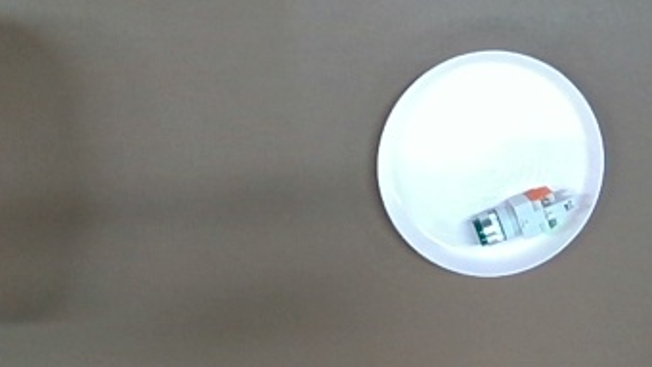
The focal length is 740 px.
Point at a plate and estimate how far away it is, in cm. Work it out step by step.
Location: (492, 125)
Opposite edges: (377, 164), (603, 164)
Size in pixels = 603 - 377 = 226 px
Real size: about 18.6 cm
Distance = focal length * real size / size in pixels = 740 * 18.6 / 226 = 60.9 cm
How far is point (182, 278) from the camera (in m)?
0.630
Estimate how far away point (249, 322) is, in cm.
63.8
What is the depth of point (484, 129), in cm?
61.0
